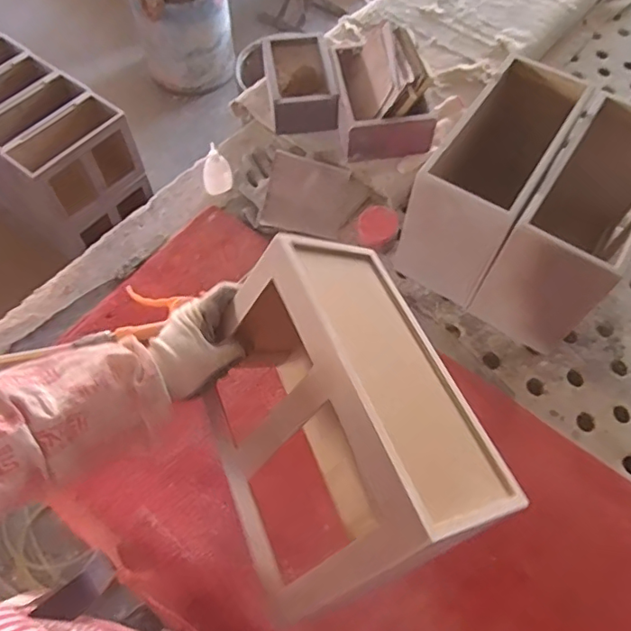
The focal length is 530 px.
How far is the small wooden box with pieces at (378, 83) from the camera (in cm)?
82.7
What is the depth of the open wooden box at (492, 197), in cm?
73.7
